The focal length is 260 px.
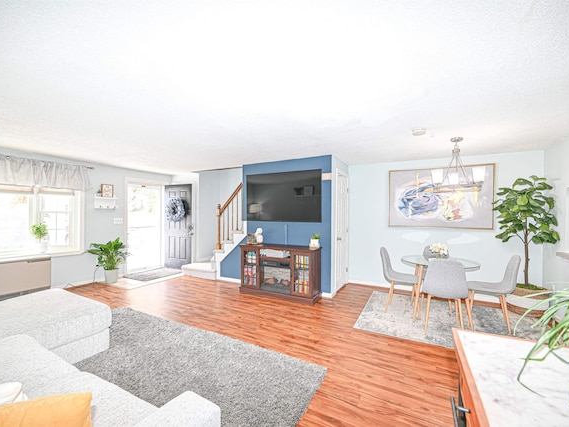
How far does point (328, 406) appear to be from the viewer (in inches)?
72.6

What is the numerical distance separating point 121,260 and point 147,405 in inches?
187

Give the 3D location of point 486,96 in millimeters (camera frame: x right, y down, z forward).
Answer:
(1628, -941, 2006)

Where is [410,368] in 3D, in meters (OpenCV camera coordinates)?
(1.13, 1.38, 2.25)

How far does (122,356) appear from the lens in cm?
247

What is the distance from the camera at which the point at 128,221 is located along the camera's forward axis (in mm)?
5951

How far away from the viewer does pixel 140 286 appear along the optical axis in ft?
15.9

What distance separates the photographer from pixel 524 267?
11.8 ft

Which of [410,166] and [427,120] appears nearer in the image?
[427,120]

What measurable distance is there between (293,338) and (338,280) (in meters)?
1.81

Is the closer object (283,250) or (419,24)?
(419,24)

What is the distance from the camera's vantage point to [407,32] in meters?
1.34

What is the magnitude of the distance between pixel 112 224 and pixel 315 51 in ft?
18.3

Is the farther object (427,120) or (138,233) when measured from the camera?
(138,233)

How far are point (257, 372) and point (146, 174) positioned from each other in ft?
17.7

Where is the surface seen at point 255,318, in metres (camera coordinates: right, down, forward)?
(-0.37, 1.37, 3.36)

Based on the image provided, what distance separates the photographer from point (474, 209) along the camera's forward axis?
3992 mm

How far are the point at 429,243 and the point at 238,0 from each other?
4.41m

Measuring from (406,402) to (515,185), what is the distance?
3455 mm

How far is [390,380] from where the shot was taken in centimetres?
210

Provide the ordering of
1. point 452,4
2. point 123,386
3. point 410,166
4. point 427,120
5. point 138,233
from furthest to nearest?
point 138,233 → point 410,166 → point 427,120 → point 123,386 → point 452,4

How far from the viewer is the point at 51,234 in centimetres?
472

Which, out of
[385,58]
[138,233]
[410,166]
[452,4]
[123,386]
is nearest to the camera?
[452,4]
